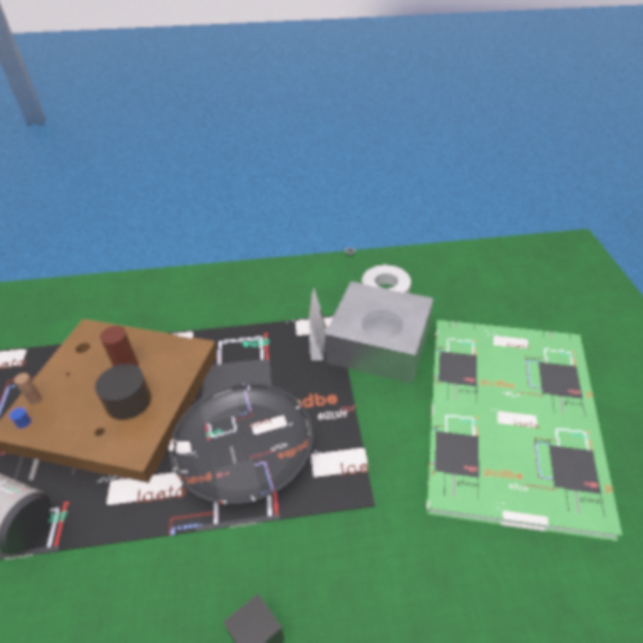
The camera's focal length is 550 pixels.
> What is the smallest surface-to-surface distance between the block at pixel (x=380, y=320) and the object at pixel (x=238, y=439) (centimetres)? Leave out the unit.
6.8
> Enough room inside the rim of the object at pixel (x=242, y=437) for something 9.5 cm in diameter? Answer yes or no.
Yes.
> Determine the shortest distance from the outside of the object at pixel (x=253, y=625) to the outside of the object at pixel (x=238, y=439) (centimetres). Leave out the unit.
8.5
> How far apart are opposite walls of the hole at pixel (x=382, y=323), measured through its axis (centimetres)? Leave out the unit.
4.6
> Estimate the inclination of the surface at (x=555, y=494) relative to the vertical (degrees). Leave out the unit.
90
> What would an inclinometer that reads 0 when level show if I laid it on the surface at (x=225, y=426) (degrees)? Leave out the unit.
0
